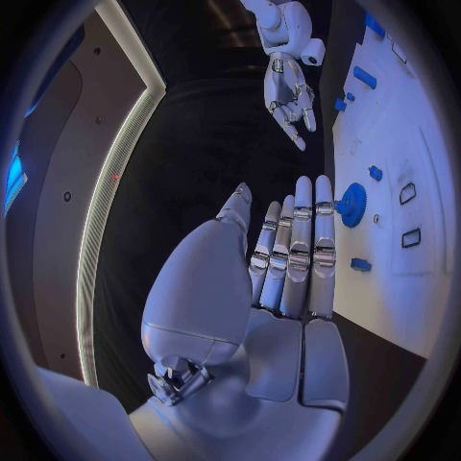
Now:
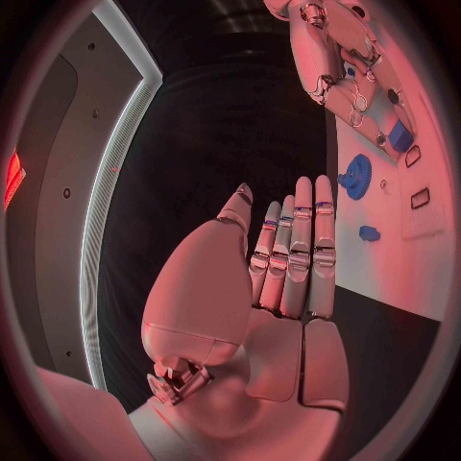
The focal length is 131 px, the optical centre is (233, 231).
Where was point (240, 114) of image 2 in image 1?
[240, 128]
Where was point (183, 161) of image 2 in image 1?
[183, 173]
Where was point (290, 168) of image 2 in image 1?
[288, 185]
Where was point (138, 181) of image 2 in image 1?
[138, 189]
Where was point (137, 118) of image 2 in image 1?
[139, 125]
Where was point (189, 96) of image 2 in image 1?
[191, 107]
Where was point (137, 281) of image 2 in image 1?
[133, 289]
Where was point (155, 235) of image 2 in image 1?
[152, 244]
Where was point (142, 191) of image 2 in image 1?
[141, 199]
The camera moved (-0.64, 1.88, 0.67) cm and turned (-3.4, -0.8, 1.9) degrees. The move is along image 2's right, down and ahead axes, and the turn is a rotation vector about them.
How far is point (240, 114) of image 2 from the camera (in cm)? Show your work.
Same point in image 1: (240, 128)
Lens distortion: too large to triangulate
Depth ≈ 65.7 cm
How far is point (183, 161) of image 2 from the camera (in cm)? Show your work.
Same point in image 1: (183, 173)
Lens distortion: too large to triangulate
Depth ≈ 69.3 cm
